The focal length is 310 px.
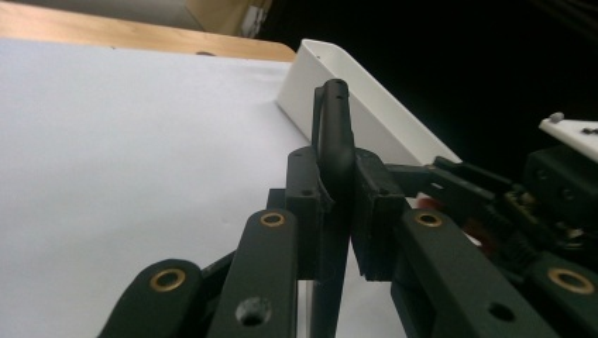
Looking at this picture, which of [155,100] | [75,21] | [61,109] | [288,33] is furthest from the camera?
[288,33]

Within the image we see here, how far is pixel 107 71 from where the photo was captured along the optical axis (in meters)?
0.319

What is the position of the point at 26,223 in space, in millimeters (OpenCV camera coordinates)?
(-173, 34, 192)

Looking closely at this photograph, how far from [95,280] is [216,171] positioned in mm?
139

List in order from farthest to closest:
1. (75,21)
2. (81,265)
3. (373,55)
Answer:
(373,55) > (75,21) > (81,265)

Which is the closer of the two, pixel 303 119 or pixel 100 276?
pixel 100 276

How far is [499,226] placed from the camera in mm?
195

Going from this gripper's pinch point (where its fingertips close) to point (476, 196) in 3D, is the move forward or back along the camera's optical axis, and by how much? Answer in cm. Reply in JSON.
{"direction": "forward", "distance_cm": 9.2}

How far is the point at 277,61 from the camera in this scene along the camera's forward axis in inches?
21.31

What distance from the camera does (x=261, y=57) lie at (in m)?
0.568

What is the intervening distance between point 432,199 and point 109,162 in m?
0.254

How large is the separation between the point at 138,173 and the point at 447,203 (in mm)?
242

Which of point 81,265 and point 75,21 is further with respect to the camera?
point 75,21

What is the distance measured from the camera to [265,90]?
45.3 cm

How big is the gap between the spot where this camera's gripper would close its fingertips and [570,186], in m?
0.150

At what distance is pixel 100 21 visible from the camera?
40.5 cm

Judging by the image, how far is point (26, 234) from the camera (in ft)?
0.617

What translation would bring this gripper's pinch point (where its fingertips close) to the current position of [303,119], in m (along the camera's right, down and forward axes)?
(-0.003, -0.069, 0.298)

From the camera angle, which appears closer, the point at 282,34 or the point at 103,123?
the point at 103,123

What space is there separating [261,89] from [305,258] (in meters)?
0.397

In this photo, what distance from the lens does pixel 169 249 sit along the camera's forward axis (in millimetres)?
226

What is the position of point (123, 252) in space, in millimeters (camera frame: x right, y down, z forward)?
(-121, 57, 209)

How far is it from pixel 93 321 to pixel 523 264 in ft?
0.807

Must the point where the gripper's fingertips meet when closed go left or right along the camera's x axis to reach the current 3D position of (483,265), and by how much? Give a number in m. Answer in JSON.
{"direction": "right", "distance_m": 0.024}

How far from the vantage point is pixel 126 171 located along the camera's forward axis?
25.2 centimetres

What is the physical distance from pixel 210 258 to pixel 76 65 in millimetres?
239

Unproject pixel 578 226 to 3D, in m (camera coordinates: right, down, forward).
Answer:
(0.152, 0.031, 0.165)
